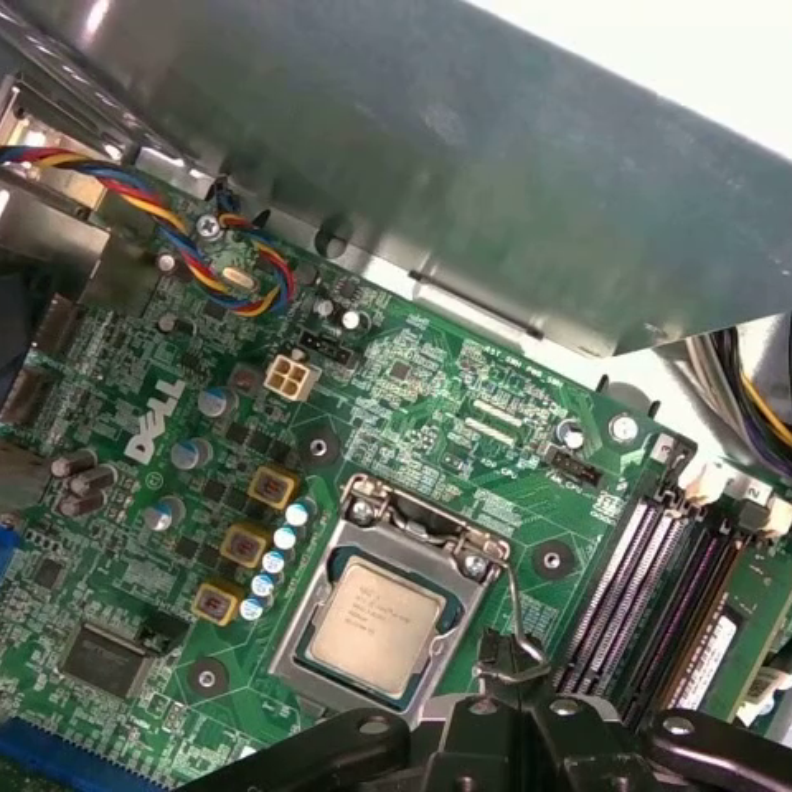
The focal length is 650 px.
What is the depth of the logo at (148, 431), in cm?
18.8
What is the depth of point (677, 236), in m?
0.074
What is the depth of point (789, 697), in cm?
20.1
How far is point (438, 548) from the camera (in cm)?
18.8
